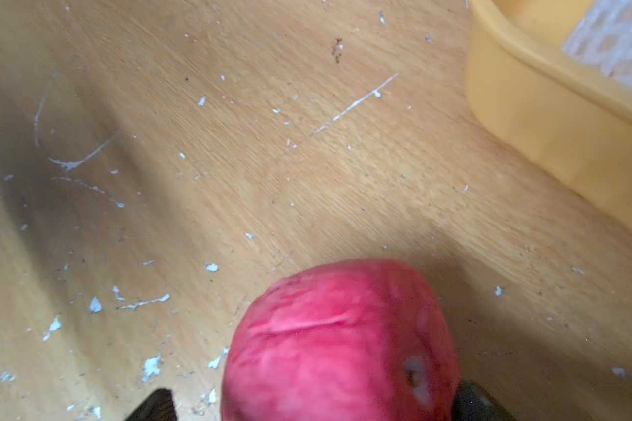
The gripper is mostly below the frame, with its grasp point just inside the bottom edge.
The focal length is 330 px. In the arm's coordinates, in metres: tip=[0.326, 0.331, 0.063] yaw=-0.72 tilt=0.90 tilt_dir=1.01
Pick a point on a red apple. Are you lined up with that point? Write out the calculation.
Red apple: pixel (341, 383)
Going straight down, the gripper lands at: (310, 403)
Gap right in the picture ~ 0.012 m
Gap up in the picture ~ 0.005 m
Picture right, in the arm's axes = (cos(yaw), sin(yaw)) = (cos(-0.72), sin(-0.72)) = (0.752, -0.659)
Picture up, in the arm's axes = (-sin(yaw), cos(yaw)) = (0.659, 0.752)
Move = gap right * picture right + gap up * picture up = 0.012 * (0.752, -0.659) + 0.005 * (0.659, 0.752) = (0.012, -0.004) m
Target = tip + move = (0.326, 0.331) + (0.012, -0.004) = (0.338, 0.327) m
Distance to move = sqrt(0.012**2 + (-0.004)**2) = 0.013 m
Lined up (within 0.02 m)? 0.013 < 0.02, so yes
